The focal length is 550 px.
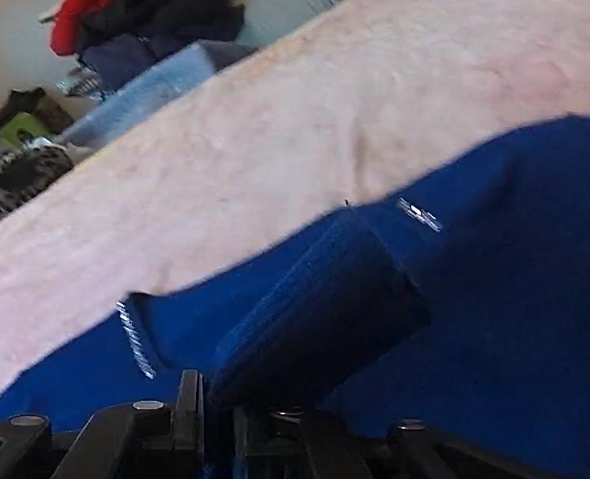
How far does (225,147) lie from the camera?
0.483m

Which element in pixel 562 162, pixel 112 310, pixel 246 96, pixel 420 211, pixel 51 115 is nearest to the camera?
pixel 562 162

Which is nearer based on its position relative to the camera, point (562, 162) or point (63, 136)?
point (562, 162)

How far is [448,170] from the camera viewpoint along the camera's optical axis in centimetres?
27.0

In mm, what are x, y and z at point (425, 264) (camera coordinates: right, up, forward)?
(55, -10, 227)

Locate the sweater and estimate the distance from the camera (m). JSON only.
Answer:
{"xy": [588, 275], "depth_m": 0.180}

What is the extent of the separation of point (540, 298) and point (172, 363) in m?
0.189

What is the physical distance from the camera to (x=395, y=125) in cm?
34.0

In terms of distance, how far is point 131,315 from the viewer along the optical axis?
33.3 cm

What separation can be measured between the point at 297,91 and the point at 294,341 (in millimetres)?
400

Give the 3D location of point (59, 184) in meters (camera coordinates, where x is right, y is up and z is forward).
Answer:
(-0.336, 0.081, 0.747)

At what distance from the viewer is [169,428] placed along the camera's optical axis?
0.097 m

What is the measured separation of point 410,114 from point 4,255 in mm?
540

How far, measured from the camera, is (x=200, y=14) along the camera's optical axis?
5.361 feet

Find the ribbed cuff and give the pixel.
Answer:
(321,305)

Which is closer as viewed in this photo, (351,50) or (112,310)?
(112,310)

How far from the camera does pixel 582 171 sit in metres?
0.212

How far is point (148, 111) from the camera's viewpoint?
93.0cm

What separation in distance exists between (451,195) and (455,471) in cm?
18.5
